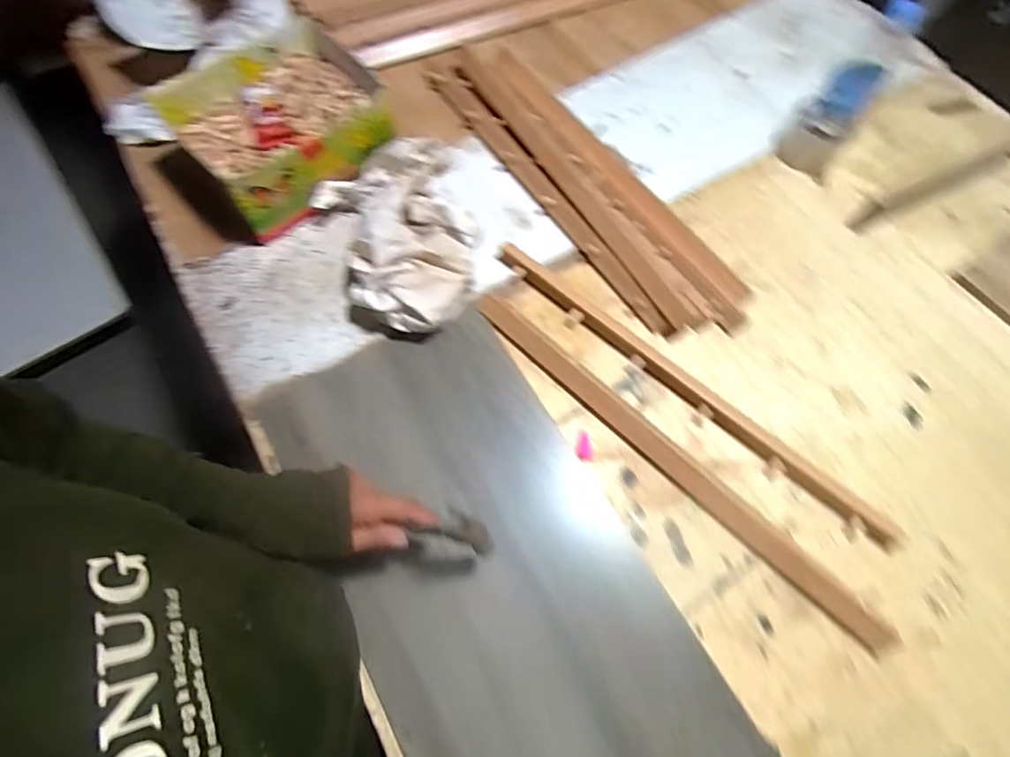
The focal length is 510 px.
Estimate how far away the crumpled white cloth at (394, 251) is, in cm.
64.8
